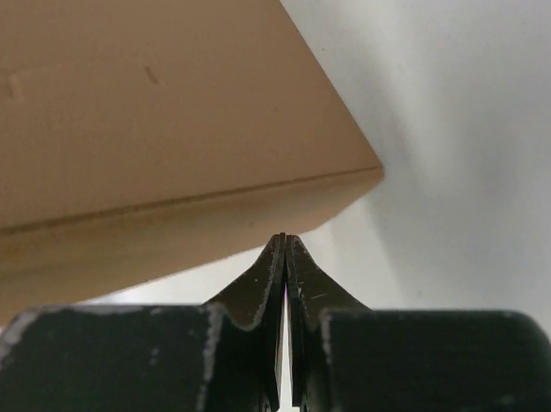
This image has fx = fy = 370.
the point at (x=361, y=81) depth estimate (mm): 180
sensor-to-point at (x=214, y=208) distance (mm): 120
foreground pick, the point at (x=481, y=263) vs the point at (x=110, y=151): point at (x=110, y=151)
viewer distance to the point at (x=484, y=48) (mm): 139
